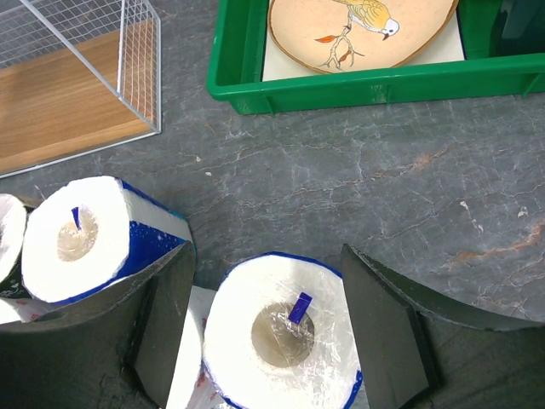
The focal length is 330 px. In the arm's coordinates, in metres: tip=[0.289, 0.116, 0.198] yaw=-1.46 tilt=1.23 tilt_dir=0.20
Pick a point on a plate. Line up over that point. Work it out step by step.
Plate: at (332, 36)
Spot straight below the gripper: (296, 275)
Gap right in the image ≈ 0.038 m
Gap up in the image ≈ 0.277 m
Image right, in the arm's axes = (cos(yaw), sin(yaw)) = (cos(-1.46), sin(-1.46)) = (0.111, -0.994)
Image up, in the arm's axes = (-sin(yaw), cos(yaw)) = (0.994, 0.111)
Move = gap right × image right + gap up × image up = 0.038 × (0.111, -0.994) + 0.277 × (0.994, 0.111) = (0.280, -0.007) m
Target = tip + move = (0.289, 0.116) + (0.280, -0.007) = (0.569, 0.109) m
Distance to move = √(0.280² + (-0.007)²) = 0.280 m
Already lined up (within 0.02 m)? 0.280 ≥ 0.02, so no
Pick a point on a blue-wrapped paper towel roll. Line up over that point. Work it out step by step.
Blue-wrapped paper towel roll: at (97, 230)
Spot straight below the gripper: (296, 275)
Gap right in the image ≈ -0.156 m
Gap up in the image ≈ 0.041 m
Image right, in the arm's axes = (cos(yaw), sin(yaw)) = (cos(-1.46), sin(-1.46)) = (0.111, -0.994)
Image up, in the arm's axes = (-sin(yaw), cos(yaw)) = (0.994, 0.111)
Move = gap right × image right + gap up × image up = -0.156 × (0.111, -0.994) + 0.041 × (0.994, 0.111) = (0.023, 0.160) m
Target = tip + move = (0.289, 0.116) + (0.023, 0.160) = (0.312, 0.276) m
Distance to move = √(0.023² + 0.160²) = 0.162 m
Already lined up (within 0.02 m)? 0.162 ≥ 0.02, so no
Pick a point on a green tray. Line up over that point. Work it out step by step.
Green tray: at (481, 76)
Spot straight below the gripper: (296, 275)
Gap right in the image ≈ 0.162 m
Gap up in the image ≈ 0.173 m
Image right, in the arm's axes = (cos(yaw), sin(yaw)) = (cos(-1.46), sin(-1.46)) = (0.111, -0.994)
Image up, in the arm's axes = (-sin(yaw), cos(yaw)) = (0.994, 0.111)
Move = gap right × image right + gap up × image up = 0.162 × (0.111, -0.994) + 0.173 × (0.994, 0.111) = (0.190, -0.142) m
Target = tip + move = (0.289, 0.116) + (0.190, -0.142) = (0.479, -0.026) m
Distance to move = √(0.190² + (-0.142)²) = 0.237 m
Already lined up (within 0.02 m)? 0.237 ≥ 0.02, so no
